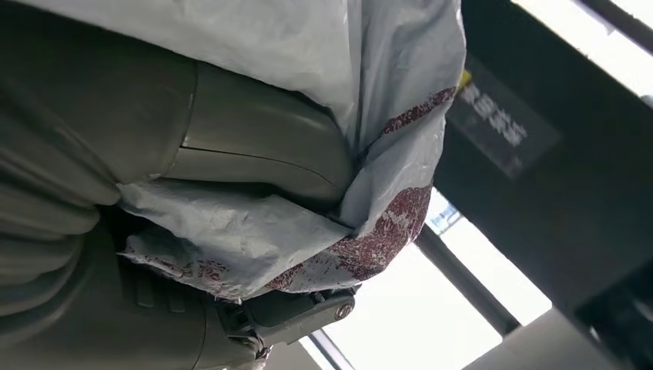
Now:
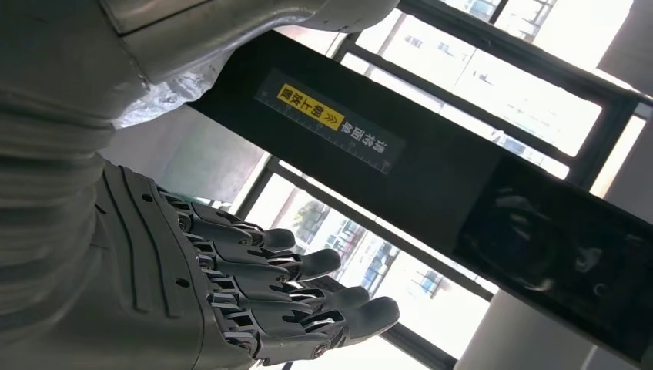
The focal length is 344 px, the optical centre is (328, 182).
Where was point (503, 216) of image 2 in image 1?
out of view
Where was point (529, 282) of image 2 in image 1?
out of view
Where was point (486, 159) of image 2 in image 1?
out of view
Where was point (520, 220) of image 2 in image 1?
out of view
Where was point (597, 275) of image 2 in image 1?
out of view
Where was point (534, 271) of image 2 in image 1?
out of view
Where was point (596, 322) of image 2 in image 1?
out of view
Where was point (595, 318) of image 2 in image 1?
out of view
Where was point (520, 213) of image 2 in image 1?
out of view
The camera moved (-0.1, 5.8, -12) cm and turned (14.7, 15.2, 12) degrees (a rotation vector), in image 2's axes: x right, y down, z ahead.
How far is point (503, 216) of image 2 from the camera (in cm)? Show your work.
In image 1: out of view, so can't triangulate
Estimated depth ~ 42.2 cm
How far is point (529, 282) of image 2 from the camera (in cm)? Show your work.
In image 1: out of view, so can't triangulate
Estimated depth ~ 41.8 cm
